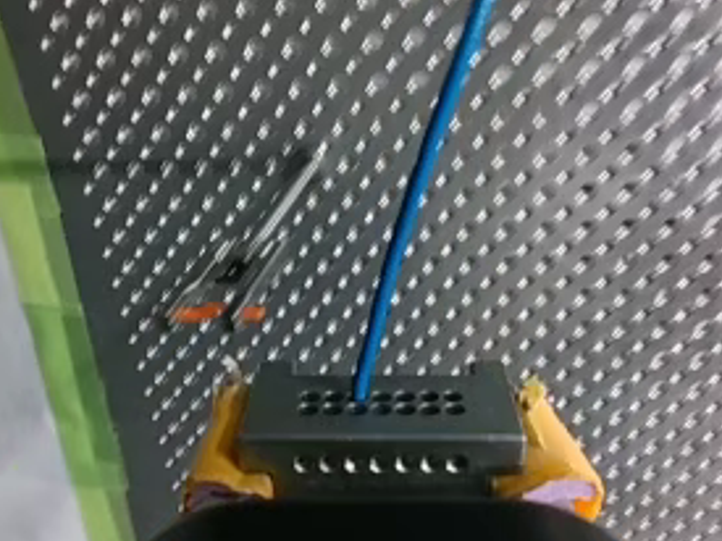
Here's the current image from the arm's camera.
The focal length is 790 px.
Query: Tell me how far it is between the dark flat connector at [382, 424] and the spot at [329, 187]. (in millimeters)
Result: 314
Query: Okay, the spot at [124, 263] versus the dark flat connector at [382, 424]: which one's closer to the camera?
Result: dark flat connector at [382, 424]
Query: Tell me the distance from the camera to the spot at [500, 292]. (in millimeters)
Result: 429
